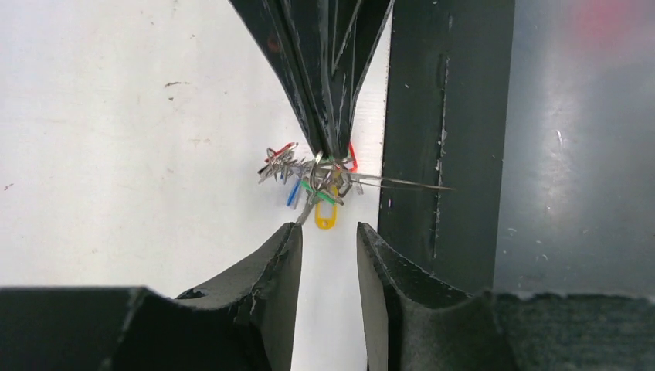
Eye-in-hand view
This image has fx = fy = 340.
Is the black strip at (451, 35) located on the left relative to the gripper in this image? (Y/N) N
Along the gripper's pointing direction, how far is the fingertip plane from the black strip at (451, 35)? Around 27.4 centimetres
